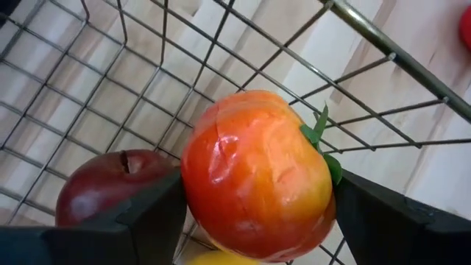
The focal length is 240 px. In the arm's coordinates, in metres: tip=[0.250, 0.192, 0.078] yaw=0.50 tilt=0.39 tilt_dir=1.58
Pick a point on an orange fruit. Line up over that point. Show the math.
Orange fruit: at (254, 173)
Spot straight below the gripper: (259, 176)
Offset right in the image ~ -0.010 m
Offset up in the image ~ 0.007 m
Image right, in the arm's axes = (cos(yaw), sin(yaw)) = (cos(0.50), sin(0.50)) = (0.878, 0.479)
Image up, in the arm's axes = (-sin(yaw), cos(yaw)) = (-0.479, 0.878)
Move = offset right * image right + offset up * image up = -0.010 * (0.878, 0.479) + 0.007 * (-0.479, 0.878) = (-0.012, 0.001) m
Target = tip + move = (0.250, 0.192) + (-0.012, 0.001) = (0.238, 0.193) m
Length of the move = sqrt((-0.012)**2 + 0.001**2) = 0.012 m
Lined up before moving (within 0.02 m)? 0.012 < 0.02, so yes
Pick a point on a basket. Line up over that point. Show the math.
Basket: at (383, 40)
Spot straight below the gripper: (259, 176)
Offset right in the image ~ 0.032 m
Offset up in the image ~ 0.051 m
Image right, in the arm's axes = (cos(yaw), sin(yaw)) = (cos(0.50), sin(0.50)) = (0.878, 0.479)
Image up, in the arm's axes = (-sin(yaw), cos(yaw)) = (-0.479, 0.878)
Move = offset right * image right + offset up * image up = 0.032 * (0.878, 0.479) + 0.051 * (-0.479, 0.878) = (0.004, 0.060) m
Target = tip + move = (0.250, 0.192) + (0.004, 0.060) = (0.254, 0.252) m
Length of the move = sqrt(0.004**2 + 0.060**2) = 0.060 m
Lined up before moving (within 0.02 m)? 0.060 >= 0.02, so no
